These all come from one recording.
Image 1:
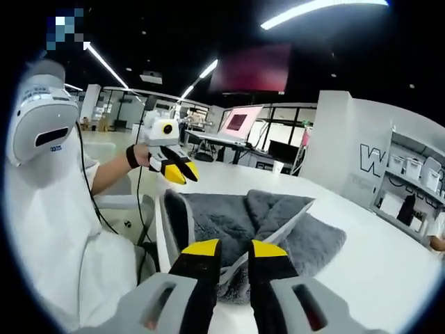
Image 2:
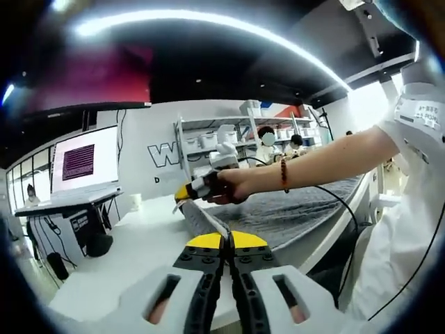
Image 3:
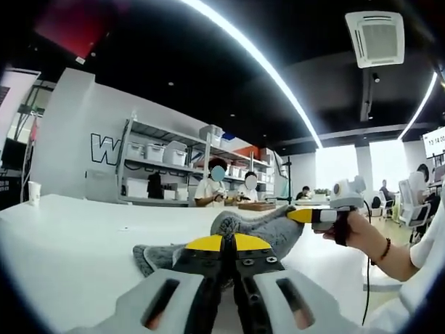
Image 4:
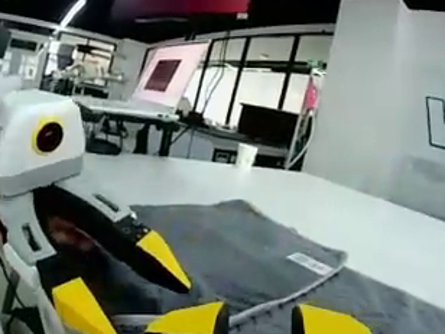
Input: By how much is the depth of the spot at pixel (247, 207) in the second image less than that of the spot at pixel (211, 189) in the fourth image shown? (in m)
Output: 0.28 m
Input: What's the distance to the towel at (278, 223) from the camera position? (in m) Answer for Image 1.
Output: about 0.20 m
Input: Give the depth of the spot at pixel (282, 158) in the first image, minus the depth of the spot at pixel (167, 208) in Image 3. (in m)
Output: 2.54 m
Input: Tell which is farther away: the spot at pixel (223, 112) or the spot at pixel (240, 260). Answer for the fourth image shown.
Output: the spot at pixel (223, 112)
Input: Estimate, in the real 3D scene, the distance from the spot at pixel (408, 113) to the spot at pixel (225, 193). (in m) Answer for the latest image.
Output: about 2.59 m
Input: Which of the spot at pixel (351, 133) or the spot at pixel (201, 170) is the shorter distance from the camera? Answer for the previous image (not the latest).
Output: the spot at pixel (201, 170)
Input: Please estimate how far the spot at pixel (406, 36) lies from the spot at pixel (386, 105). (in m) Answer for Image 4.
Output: about 0.79 m
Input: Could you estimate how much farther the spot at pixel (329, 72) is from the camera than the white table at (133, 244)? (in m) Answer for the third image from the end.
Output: about 2.09 m
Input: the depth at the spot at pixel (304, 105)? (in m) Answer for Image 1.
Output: about 3.42 m
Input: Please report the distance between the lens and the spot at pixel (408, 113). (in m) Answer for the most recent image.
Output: about 2.48 m
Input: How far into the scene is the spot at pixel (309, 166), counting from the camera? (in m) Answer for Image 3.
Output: about 5.35 m
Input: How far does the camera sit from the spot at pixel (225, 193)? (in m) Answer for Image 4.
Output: about 0.65 m
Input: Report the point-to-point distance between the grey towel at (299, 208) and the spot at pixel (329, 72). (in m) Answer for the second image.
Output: about 3.96 m
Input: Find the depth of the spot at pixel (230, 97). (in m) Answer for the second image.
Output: about 3.50 m
